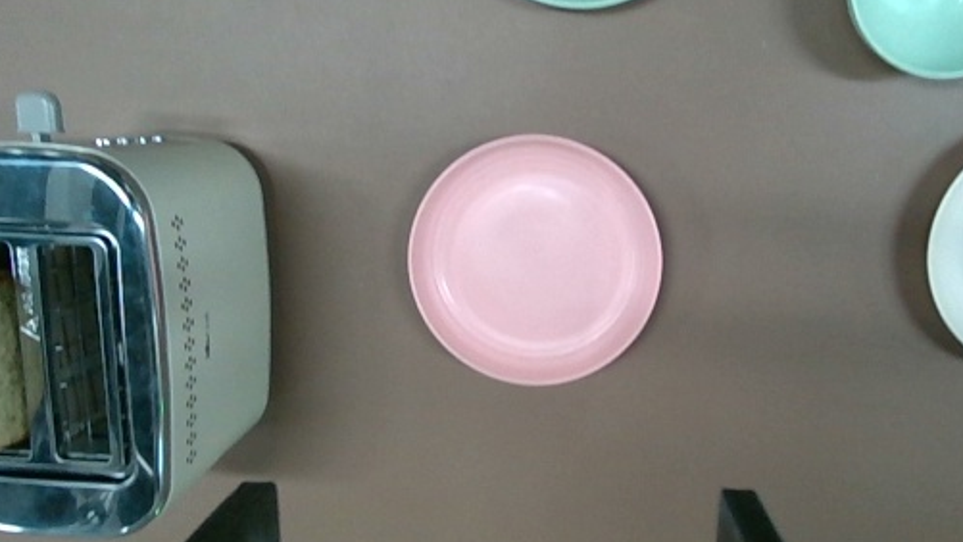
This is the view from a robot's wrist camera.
Sweeping your eyes across from the right edge, would the toaster be seen before or after the midpoint?
(a) after
(b) before
a
If the toaster slid straight away from the gripper, which way would it move across this image, right or left?
(a) right
(b) left
b
